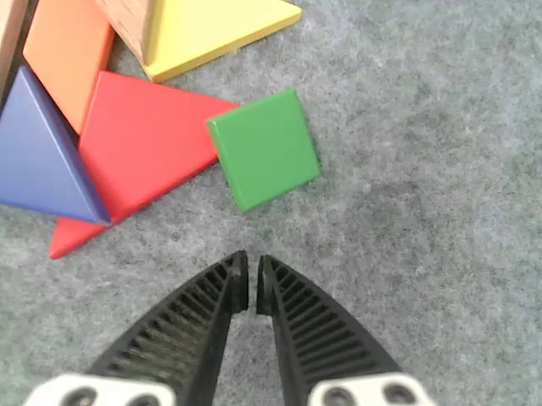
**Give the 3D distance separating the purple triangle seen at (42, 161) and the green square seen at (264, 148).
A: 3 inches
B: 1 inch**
A

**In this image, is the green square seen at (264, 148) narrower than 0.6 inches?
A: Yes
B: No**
B

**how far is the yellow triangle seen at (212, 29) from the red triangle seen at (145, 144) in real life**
2 inches

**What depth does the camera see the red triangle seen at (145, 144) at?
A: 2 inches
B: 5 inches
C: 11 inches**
B

